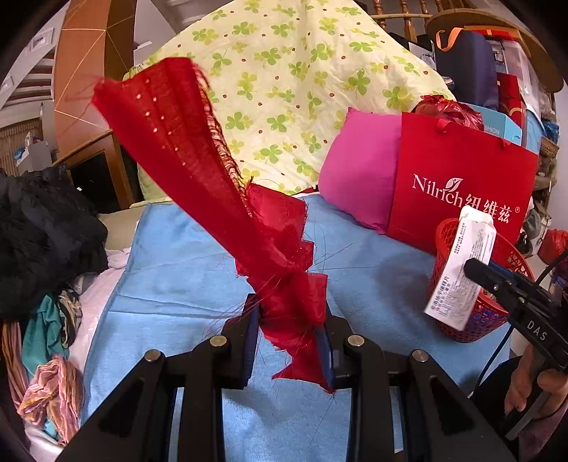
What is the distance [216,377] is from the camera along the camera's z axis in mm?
60

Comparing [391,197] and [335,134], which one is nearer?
[391,197]

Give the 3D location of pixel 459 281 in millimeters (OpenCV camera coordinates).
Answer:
(163, 35, 150)

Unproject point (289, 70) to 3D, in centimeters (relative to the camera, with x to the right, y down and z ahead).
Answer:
(3.1, -85.0, 81.9)

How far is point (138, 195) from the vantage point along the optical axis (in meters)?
0.941

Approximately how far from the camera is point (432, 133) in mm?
317

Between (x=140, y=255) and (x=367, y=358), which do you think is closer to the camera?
(x=367, y=358)

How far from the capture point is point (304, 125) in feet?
3.032

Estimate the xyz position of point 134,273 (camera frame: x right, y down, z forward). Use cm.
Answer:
(-41.8, 8.5, 50.5)

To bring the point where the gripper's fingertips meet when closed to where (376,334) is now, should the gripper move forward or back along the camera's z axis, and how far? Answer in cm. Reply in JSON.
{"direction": "forward", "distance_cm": 17.9}

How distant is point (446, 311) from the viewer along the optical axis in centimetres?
15.3

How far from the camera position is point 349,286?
0.410 meters

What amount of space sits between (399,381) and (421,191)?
1.534 ft

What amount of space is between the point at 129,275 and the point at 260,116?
87.6cm

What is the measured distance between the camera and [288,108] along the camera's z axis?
2.993ft

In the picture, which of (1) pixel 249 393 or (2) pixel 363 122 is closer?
(1) pixel 249 393

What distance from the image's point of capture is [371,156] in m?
0.531

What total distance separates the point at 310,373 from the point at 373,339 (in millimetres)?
247

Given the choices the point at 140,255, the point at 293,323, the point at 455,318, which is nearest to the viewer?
the point at 293,323

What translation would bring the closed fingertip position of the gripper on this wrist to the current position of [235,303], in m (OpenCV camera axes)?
(-0.092, 0.081, 0.276)

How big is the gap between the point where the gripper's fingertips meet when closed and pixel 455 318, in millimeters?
165

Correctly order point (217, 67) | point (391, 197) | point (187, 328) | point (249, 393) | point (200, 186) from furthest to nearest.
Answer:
point (217, 67) → point (391, 197) → point (187, 328) → point (249, 393) → point (200, 186)

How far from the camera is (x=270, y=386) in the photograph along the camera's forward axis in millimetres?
260

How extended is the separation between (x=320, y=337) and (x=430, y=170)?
1.470ft

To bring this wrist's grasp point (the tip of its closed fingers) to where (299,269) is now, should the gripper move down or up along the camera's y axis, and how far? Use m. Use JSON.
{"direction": "up", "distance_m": 0.023}

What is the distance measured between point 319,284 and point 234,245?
41mm

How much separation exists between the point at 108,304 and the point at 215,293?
0.977 ft
